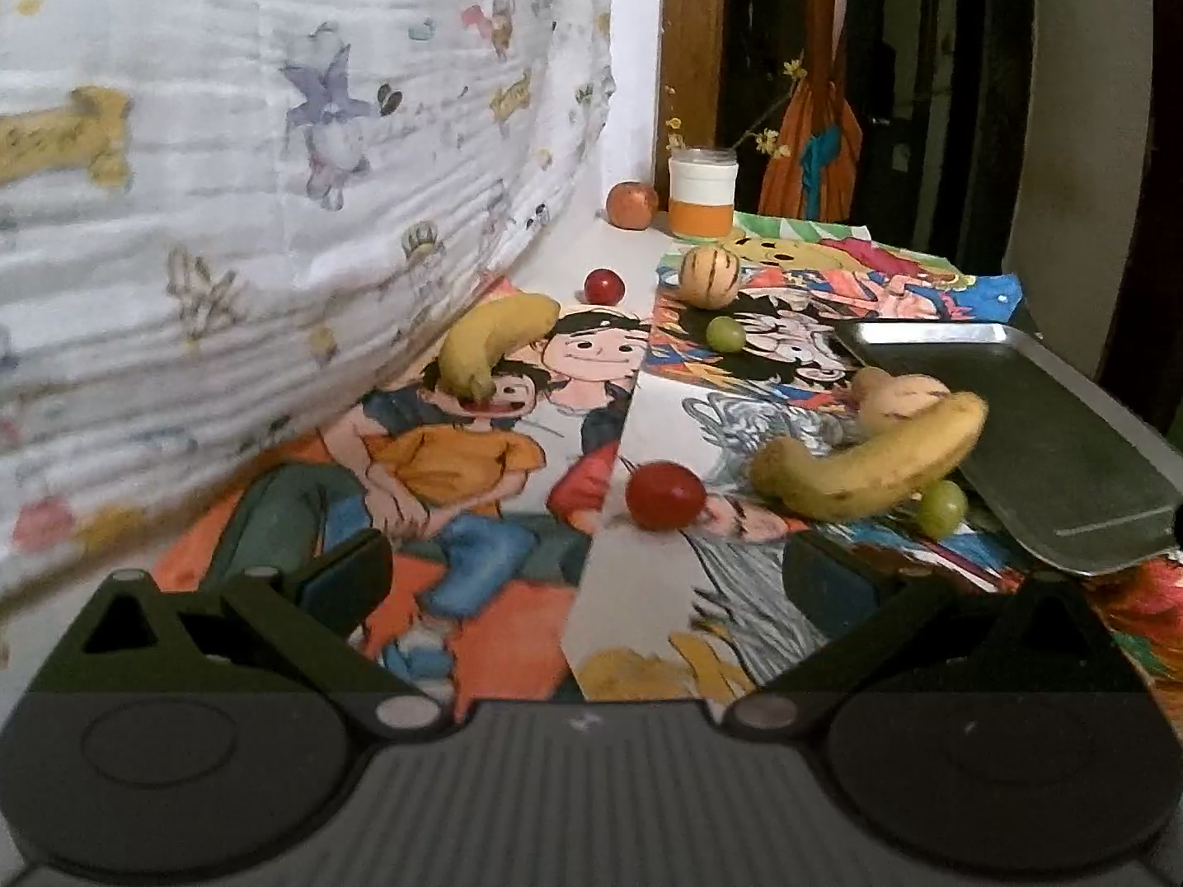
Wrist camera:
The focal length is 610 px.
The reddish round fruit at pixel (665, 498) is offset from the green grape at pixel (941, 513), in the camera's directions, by 12 cm to the left, 1 cm up and 0 cm back.
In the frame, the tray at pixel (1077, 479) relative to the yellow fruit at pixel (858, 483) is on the right.
